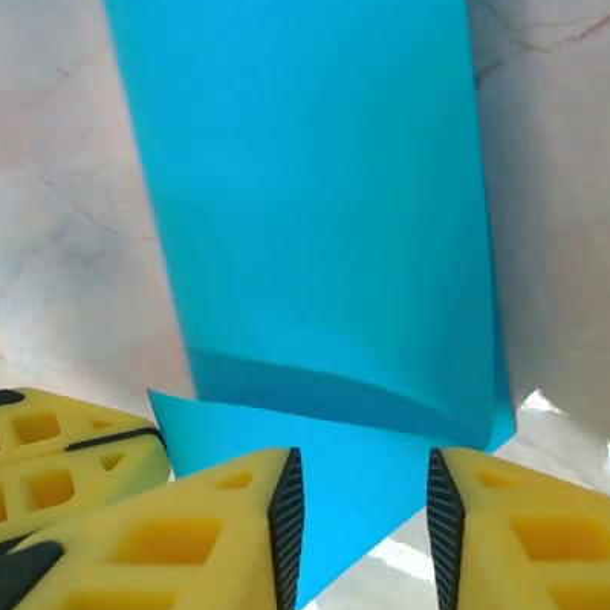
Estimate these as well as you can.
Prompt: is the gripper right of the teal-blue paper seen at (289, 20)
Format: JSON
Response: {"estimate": true}

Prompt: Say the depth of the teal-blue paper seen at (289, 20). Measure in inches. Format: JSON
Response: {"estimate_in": 4.4}

